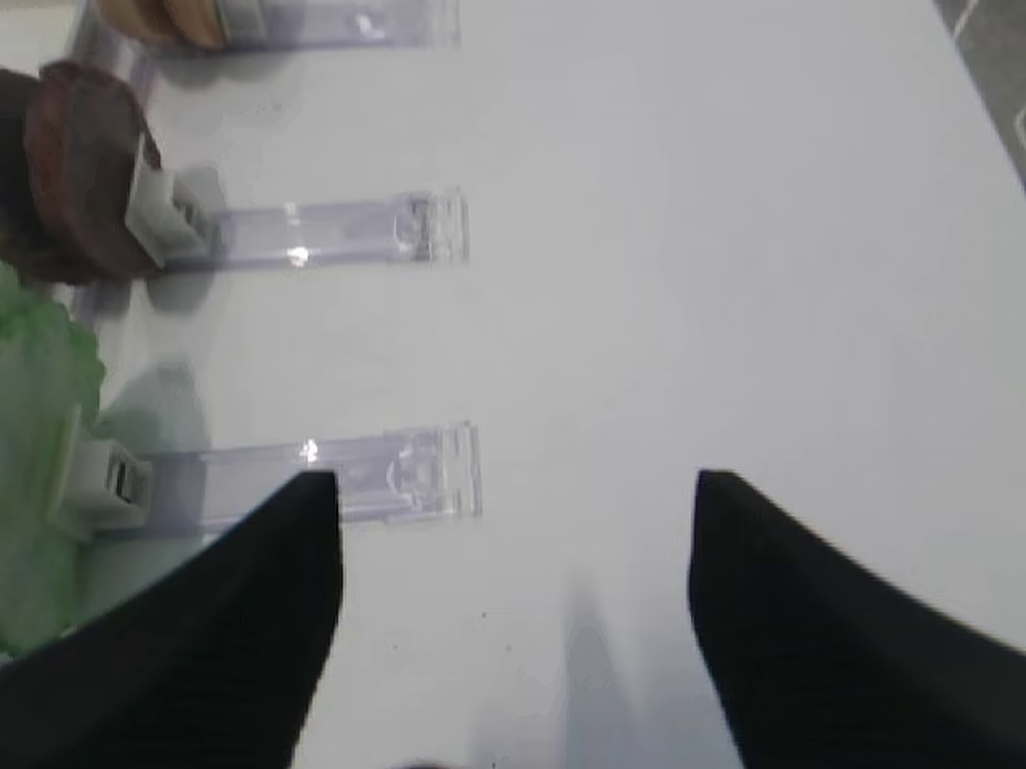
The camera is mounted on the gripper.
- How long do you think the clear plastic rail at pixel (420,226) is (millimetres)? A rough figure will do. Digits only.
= 121
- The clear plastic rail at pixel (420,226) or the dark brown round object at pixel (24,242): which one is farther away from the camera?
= clear plastic rail
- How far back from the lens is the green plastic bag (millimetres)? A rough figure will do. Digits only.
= 266
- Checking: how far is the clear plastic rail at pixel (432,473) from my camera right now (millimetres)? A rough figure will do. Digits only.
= 316
